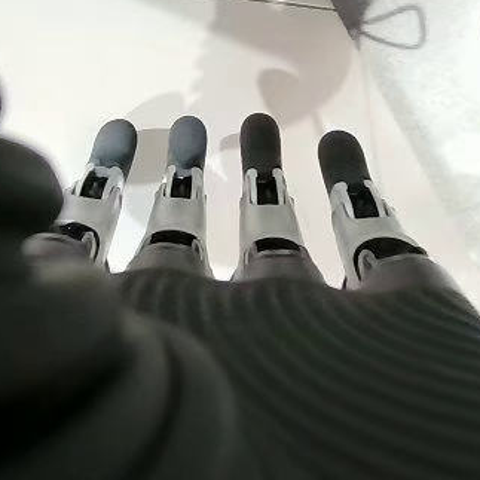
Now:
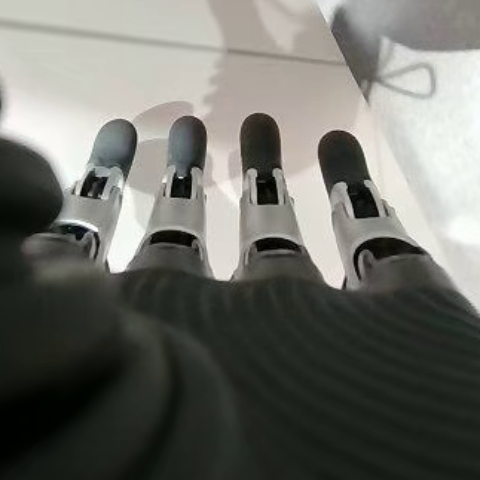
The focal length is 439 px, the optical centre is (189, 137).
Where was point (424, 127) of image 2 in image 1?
[414, 67]
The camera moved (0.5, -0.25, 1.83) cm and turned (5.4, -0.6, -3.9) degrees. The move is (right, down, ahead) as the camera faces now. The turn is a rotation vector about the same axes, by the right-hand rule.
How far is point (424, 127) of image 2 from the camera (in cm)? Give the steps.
Match in image 1: (414, 67)
Lens distortion: small
Corrected for the turn = (414, 67) rotated by (-5.4, 0.6, 3.9) degrees = (421, 124)
Disparity in x = 421 - 424 = -3 px, too small to triangulate
Depth by eye: about 55.2 cm
